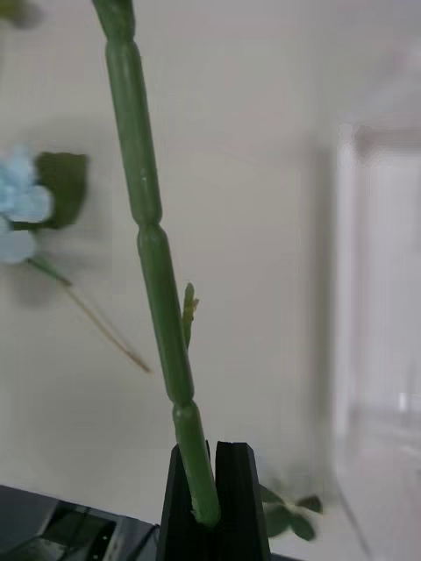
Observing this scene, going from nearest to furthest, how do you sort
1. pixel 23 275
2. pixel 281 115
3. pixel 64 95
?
pixel 281 115 < pixel 64 95 < pixel 23 275

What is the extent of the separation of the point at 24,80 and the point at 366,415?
1.718 feet

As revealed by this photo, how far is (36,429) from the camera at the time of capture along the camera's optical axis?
0.52 metres

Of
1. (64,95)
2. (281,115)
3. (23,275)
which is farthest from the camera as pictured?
(23,275)

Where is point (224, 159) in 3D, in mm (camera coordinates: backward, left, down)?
(-341, -19, -121)

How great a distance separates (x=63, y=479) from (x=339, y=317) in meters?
0.48

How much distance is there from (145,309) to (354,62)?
319 mm

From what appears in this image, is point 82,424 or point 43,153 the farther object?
point 82,424

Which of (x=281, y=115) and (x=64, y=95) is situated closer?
(x=281, y=115)

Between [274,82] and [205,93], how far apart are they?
0.215ft

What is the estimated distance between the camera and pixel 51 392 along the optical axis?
48.6cm

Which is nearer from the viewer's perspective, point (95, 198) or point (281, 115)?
point (281, 115)

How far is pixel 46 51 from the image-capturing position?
0.37m

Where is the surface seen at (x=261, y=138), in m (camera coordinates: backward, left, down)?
(-0.326, -0.053, -0.136)

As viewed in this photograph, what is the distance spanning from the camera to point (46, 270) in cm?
43.8

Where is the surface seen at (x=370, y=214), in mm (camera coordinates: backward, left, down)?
(-311, -149, -61)

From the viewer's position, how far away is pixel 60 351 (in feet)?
1.52

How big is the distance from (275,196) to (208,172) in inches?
2.86

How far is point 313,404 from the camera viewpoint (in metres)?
0.37

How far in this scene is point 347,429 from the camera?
1.196ft

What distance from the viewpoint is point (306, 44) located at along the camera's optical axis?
0.30 metres

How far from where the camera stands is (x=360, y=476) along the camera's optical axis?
374mm

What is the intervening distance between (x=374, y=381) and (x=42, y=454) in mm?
485
